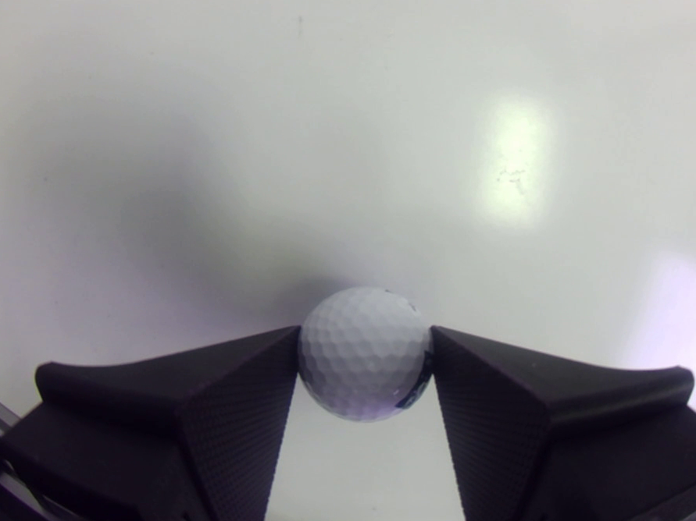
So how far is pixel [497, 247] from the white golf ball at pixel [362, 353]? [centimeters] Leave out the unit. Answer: 7
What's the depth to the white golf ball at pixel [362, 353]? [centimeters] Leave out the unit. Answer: 12
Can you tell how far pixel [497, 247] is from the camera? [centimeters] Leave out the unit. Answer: 13
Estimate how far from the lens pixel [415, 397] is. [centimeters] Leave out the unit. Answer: 13
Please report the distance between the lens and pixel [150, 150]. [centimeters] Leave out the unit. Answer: 12
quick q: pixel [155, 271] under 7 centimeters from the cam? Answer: nope
